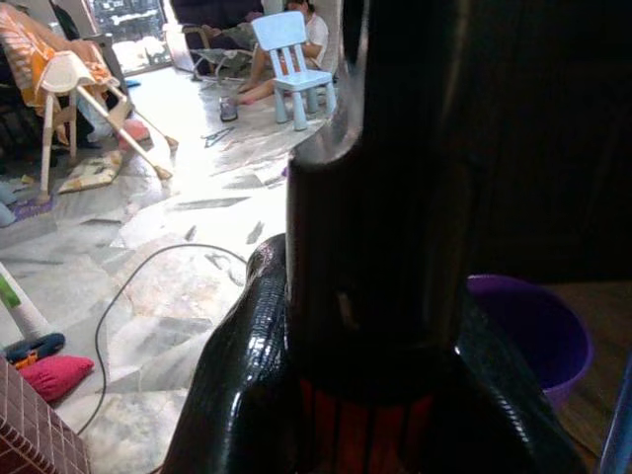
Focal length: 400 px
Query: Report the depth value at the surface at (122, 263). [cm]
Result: I'd estimate 153.7 centimetres.
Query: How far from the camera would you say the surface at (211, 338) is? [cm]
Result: Roughly 6.4 centimetres from the viewpoint.
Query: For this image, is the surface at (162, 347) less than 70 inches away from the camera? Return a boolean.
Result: true
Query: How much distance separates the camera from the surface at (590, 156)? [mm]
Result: Roughly 963 millimetres.
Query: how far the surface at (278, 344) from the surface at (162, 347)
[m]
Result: 1.247 metres
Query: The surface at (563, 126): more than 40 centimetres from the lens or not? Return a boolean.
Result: true
